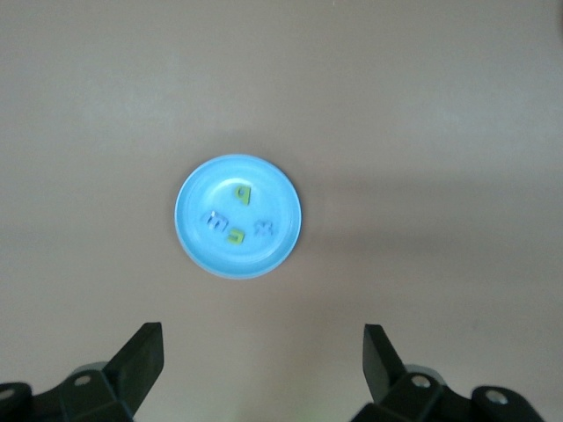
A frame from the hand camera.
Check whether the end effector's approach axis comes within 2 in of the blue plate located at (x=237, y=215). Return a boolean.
False
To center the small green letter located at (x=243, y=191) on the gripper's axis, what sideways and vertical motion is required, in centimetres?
5.7 cm to the left, 6.6 cm up
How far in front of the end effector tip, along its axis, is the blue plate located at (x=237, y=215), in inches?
15.7 in
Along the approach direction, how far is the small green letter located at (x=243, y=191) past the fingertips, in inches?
15.6 in
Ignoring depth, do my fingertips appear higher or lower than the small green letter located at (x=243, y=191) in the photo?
Lower
